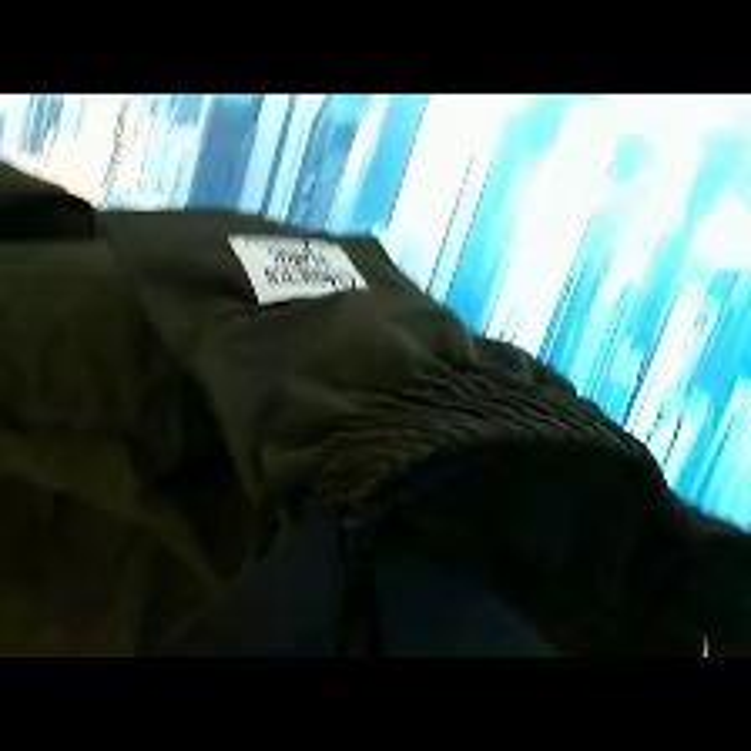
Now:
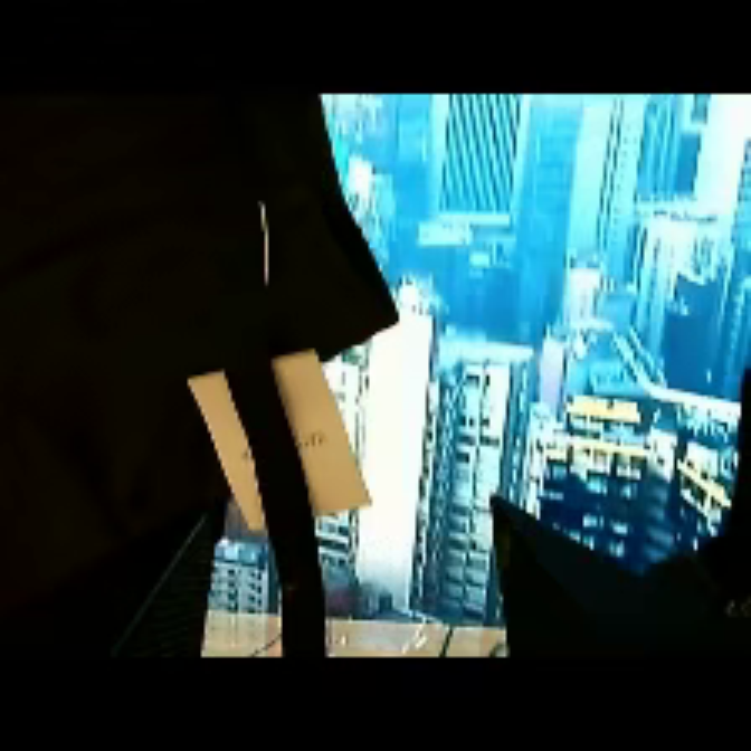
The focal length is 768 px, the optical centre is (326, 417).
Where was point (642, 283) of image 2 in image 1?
out of view
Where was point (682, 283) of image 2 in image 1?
out of view
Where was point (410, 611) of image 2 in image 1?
out of view
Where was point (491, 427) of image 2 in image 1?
out of view
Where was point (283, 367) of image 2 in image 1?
out of view
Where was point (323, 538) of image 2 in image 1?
out of view
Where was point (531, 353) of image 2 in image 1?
out of view
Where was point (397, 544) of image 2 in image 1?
out of view
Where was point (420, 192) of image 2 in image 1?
out of view
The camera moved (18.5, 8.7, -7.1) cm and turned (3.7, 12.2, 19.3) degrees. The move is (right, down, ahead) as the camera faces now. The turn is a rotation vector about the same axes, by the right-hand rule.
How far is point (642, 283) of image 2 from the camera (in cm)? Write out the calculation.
In image 1: out of view, so can't triangulate
Estimated depth ≈ 36.1 cm
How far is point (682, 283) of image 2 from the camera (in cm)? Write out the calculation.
In image 1: out of view, so can't triangulate
Estimated depth ≈ 35.7 cm
